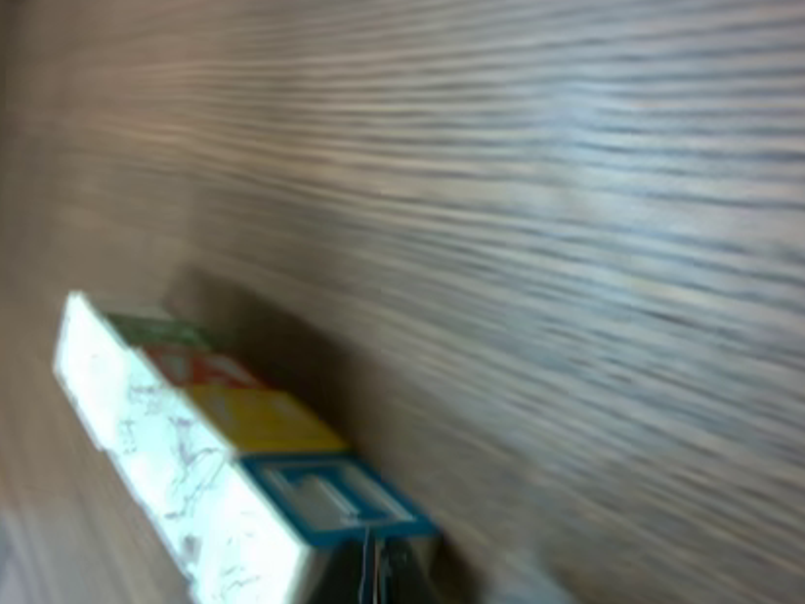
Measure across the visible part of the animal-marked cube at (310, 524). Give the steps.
Real span ≈ 4.2 cm
Opposite edges: (195, 601), (379, 479)
Span in pixels = √((379 − 195)² + (601 − 479)²) = 221 px
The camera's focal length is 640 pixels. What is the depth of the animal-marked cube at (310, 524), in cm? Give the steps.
Depth = focal length × real span ÷ span in pixels = 640 × 4.2 ÷ 221 = 12.2 cm
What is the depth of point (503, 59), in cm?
11.8
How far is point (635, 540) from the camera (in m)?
0.090
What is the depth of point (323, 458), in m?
0.130
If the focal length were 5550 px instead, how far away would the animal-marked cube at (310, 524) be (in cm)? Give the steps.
Depth = focal length × real span ÷ span in pixels = 5550 × 4.2 ÷ 221 = 105.5 cm
